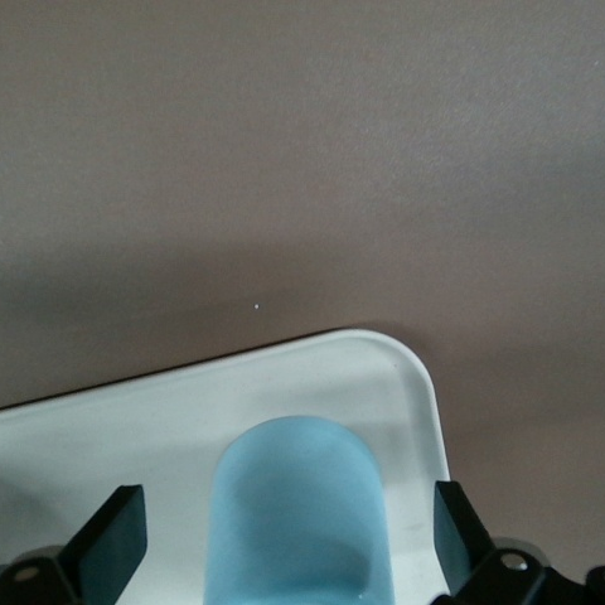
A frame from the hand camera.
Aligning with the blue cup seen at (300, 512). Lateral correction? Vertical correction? 0.003 meters to the right, 0.004 meters down
